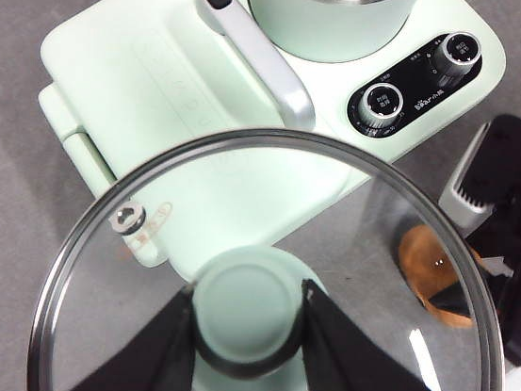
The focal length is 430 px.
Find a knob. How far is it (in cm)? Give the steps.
Location: (380, 106)
Endpoints: (370, 126), (391, 83)
Apparent span = √((391 - 370)² + (126 - 83)²) = 48 px
Real span ≈ 3.8 cm
Depth = focal length × real span / apparent span = 430 × 3.8 / 48 = 34.0 cm
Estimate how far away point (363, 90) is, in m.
0.37
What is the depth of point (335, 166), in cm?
32.9
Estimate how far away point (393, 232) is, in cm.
40.4
